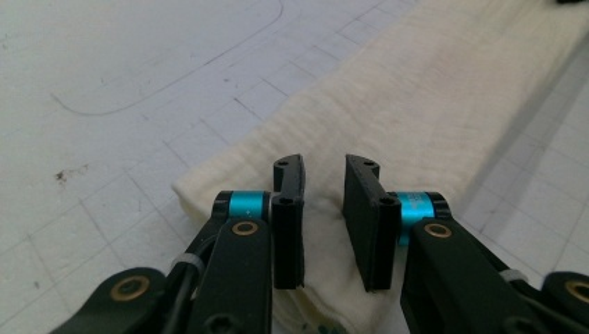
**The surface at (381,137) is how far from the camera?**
around 12.3 cm

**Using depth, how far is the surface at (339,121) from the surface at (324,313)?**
around 7.5 cm

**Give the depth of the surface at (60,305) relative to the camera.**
around 9.6 cm

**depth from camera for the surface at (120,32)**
around 18.0 cm

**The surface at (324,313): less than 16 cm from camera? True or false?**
true

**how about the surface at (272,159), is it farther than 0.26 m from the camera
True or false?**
false

